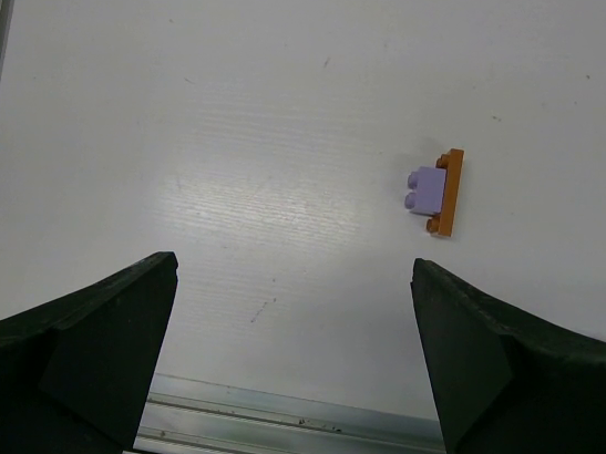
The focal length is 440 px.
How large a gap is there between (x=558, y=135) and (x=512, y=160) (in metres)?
0.041

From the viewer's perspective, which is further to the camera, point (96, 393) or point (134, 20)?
point (134, 20)

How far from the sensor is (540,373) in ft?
0.218

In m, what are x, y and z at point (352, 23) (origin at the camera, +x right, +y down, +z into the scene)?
(0.041, -0.168, 0.354)

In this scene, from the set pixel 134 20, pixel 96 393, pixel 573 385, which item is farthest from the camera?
pixel 134 20

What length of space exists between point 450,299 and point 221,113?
29.7 cm

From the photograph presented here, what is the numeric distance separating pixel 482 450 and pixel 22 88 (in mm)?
444

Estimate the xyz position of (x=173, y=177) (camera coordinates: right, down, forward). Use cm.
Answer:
(-10.8, -4.1, 36.4)

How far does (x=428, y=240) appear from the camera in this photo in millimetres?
339

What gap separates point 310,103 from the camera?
35.4 centimetres

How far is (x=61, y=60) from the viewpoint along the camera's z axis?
1.248 feet

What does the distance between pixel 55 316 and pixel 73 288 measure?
1.034 ft

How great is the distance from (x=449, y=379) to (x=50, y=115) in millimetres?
397

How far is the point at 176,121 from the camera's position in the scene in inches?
14.41

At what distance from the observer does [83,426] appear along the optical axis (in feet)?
0.302

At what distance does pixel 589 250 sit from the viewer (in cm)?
32.6

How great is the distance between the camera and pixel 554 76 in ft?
1.098

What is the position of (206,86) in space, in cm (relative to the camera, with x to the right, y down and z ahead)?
(-8.1, -11.8, 36.5)

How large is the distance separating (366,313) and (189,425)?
17.1 cm

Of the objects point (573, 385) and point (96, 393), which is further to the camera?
point (96, 393)

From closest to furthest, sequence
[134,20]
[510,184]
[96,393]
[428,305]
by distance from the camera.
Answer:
[96,393]
[428,305]
[510,184]
[134,20]

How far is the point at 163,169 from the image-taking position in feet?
1.198

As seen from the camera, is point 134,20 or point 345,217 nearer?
point 345,217
